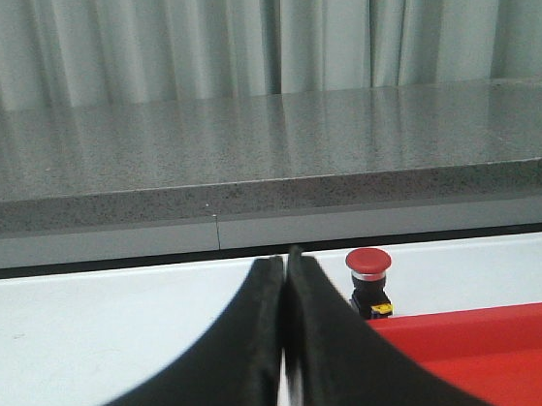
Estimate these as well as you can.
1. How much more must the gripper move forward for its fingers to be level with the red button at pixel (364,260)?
Around 26.0cm to go.
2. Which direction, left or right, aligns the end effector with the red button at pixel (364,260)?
The red button at pixel (364,260)? right.
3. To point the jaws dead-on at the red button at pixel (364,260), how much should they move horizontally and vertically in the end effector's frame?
Move 7.3cm right and 13.5cm down.
